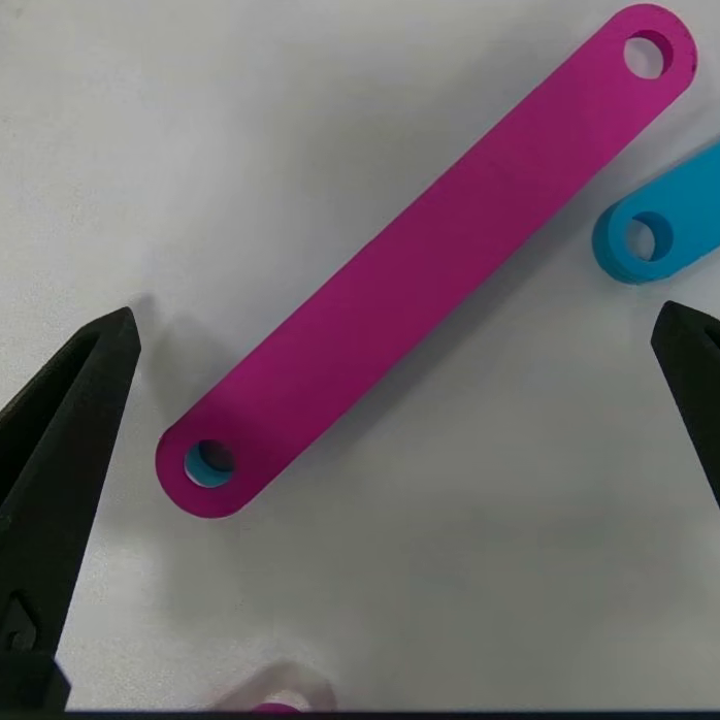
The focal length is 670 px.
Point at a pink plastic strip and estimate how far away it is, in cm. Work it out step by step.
Location: (373, 311)
Opposite edges: (172, 499), (681, 22)
Size in the image = √((681 - 172)² + (499 - 22)²) = 698 px
True size ≈ 13.2 cm
Distance from the camera = focal length · true size / size in the image = 670 · 13.2 / 698 = 12.7 cm
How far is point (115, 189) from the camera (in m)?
0.135
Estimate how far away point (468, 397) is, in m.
0.141
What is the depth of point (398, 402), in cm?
14.0
